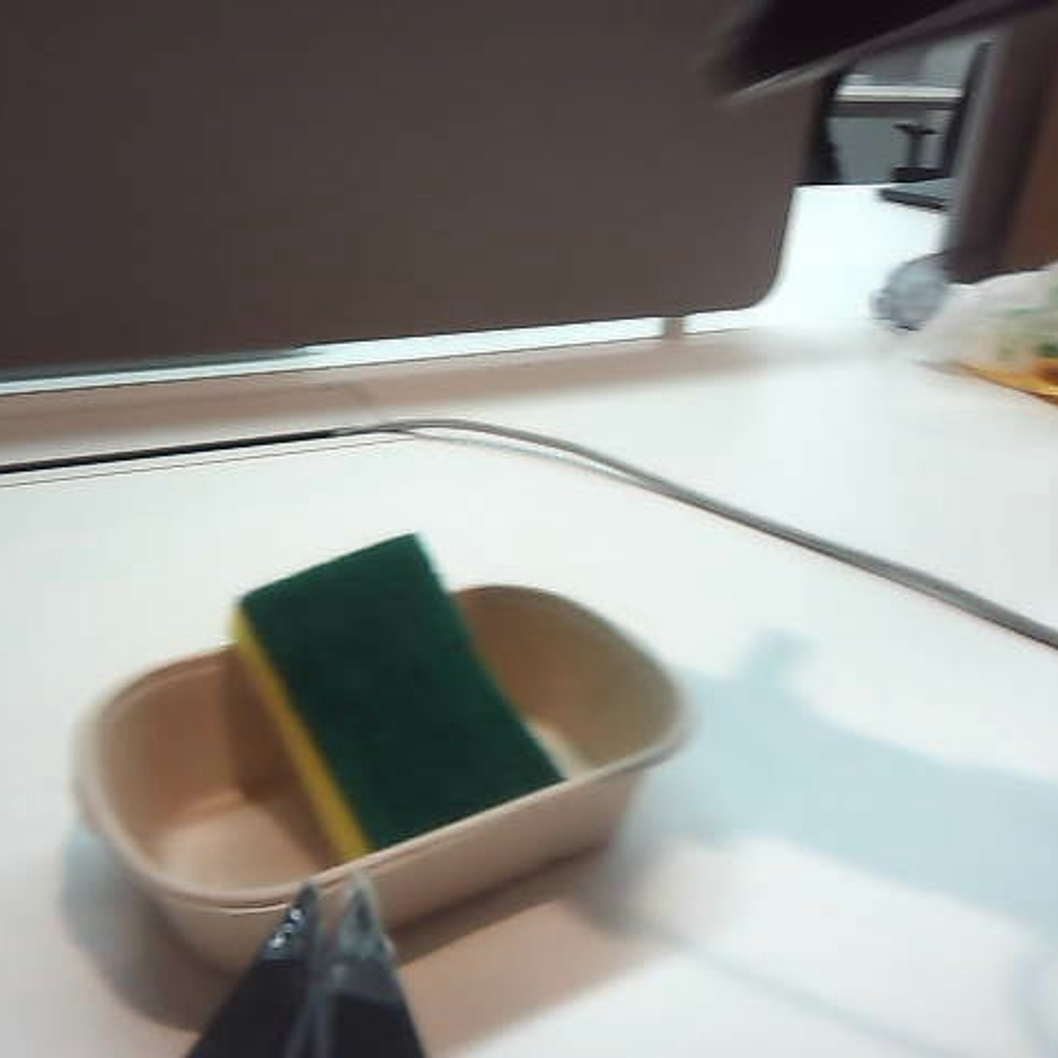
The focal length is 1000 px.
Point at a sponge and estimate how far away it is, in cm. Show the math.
Location: (389, 688)
Edge pixels: (285, 745), (477, 652)
Size in pixels = sqrt((477 - 285)**2 + (745 - 652)**2) = 213 px
Physical size ~ 6.7 cm
Distance from the camera = focal length * physical size / size in pixels = 1000 * 6.7 / 213 = 31.5 cm
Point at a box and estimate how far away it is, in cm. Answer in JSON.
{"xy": [578, 816], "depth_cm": 29.4}
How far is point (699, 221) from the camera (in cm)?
78.6
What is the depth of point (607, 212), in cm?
75.1
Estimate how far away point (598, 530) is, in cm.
52.8
